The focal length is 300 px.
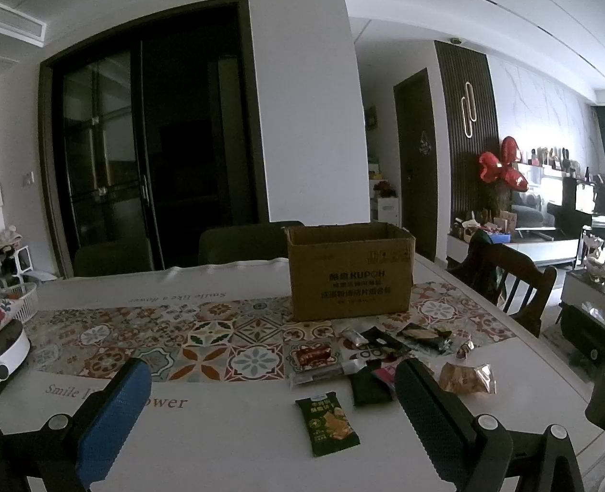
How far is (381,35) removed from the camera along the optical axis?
7.290 ft

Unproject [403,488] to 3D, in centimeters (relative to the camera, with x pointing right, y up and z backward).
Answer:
(10.5, -22.5, -19.9)

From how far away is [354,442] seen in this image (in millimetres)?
263

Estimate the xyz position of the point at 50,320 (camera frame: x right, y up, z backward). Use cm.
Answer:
(-66.6, -18.0, -55.4)

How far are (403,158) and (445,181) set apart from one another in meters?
1.055

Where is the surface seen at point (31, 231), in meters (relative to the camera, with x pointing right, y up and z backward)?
(-1.923, 0.173, -1.453)

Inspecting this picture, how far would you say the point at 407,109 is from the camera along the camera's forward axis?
3.136 m

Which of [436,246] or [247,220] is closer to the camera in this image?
[247,220]

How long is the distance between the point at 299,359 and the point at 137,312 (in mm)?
425

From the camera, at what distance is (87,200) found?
1.612 m

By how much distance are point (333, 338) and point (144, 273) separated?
718mm

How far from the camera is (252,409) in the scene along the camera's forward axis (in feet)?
1.061

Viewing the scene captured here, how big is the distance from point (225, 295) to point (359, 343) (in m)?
0.364

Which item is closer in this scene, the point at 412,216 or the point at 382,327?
the point at 382,327

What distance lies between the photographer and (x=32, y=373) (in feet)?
1.118

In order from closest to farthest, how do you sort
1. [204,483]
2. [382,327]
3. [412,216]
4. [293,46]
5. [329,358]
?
1. [204,483]
2. [329,358]
3. [382,327]
4. [293,46]
5. [412,216]

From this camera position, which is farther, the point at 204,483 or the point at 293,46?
the point at 293,46

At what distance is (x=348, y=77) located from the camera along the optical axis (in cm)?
150.8

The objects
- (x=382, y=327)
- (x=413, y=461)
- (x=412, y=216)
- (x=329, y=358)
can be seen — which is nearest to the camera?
(x=413, y=461)

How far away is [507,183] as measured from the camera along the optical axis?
7.391 feet

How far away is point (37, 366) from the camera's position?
1.186ft

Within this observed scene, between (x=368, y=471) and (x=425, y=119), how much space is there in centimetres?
326.4

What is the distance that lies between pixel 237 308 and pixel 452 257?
246.6cm
